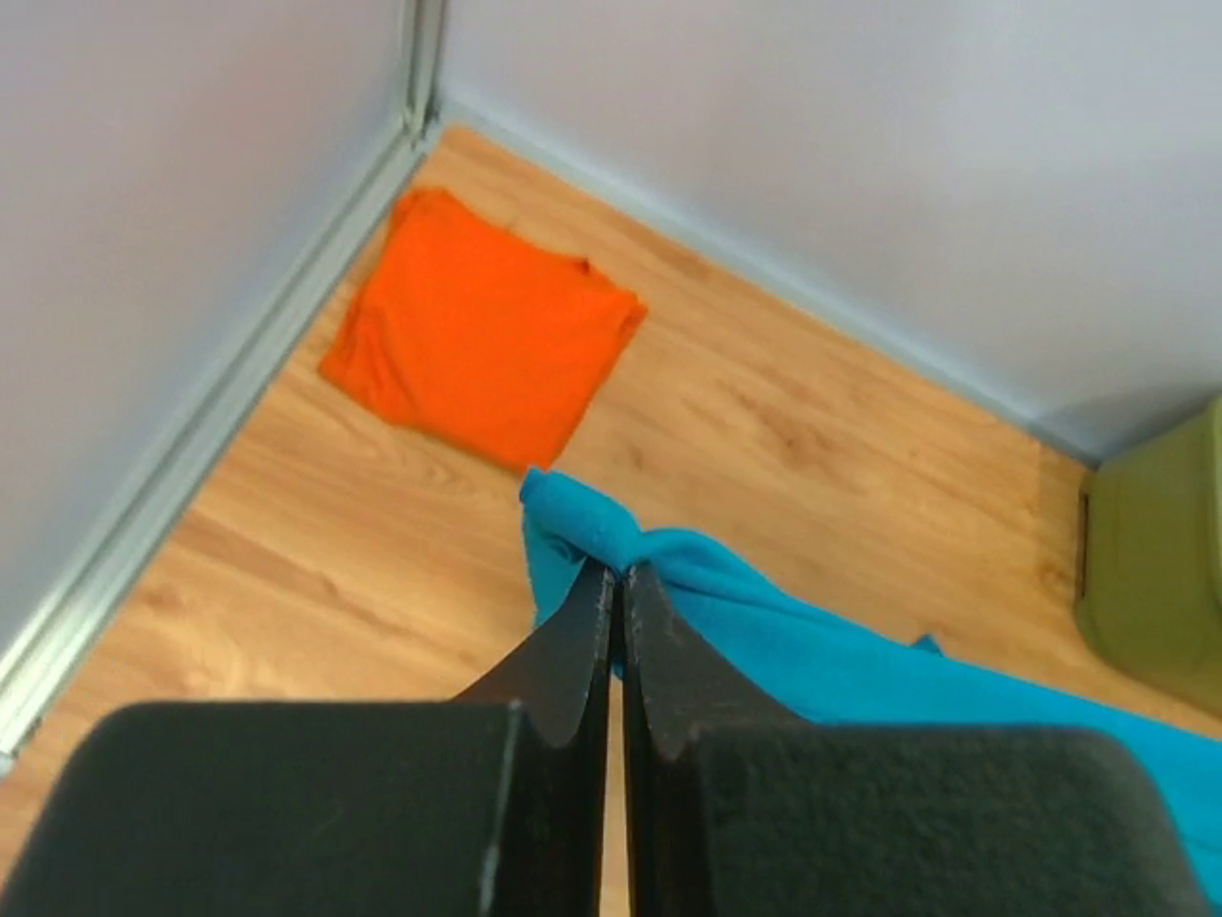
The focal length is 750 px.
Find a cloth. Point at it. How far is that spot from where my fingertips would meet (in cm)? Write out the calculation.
Where the fingertips would meet: at (618, 566), depth: about 14.9 cm
Cloth: at (482, 339), depth: about 61.4 cm
Forward = object depth - fingertip depth = 61.4 - 14.9 = 46.5 cm
Right of the fingertips: about -11.6 cm
Down from the fingertips: about -12.3 cm
Straight-line distance = sqrt(forward^2 + right^2 + down^2) = sqrt(46.5^2 + (-11.6)^2 + (-12.3)^2) = 49.5 cm
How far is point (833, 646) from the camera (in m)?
0.172
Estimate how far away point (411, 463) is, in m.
0.588
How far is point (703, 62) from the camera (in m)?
0.615
